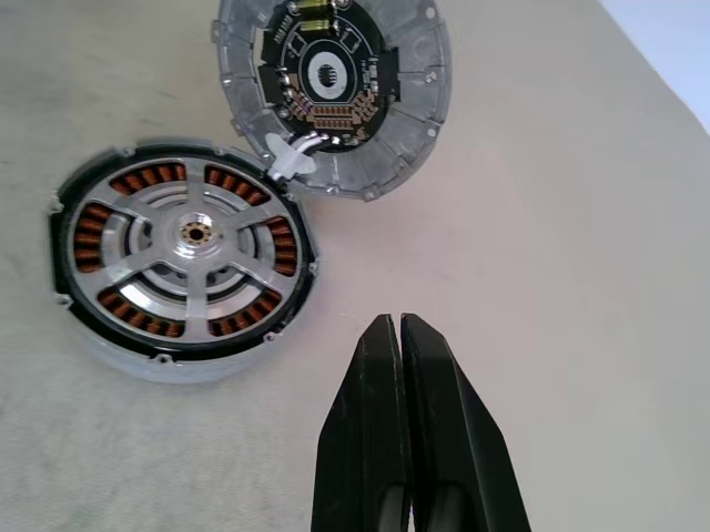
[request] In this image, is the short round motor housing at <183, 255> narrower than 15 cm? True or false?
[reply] true
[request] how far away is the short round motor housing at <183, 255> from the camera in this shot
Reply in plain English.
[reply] The z-distance from the camera to the short round motor housing at <183, 255> is 14 cm.
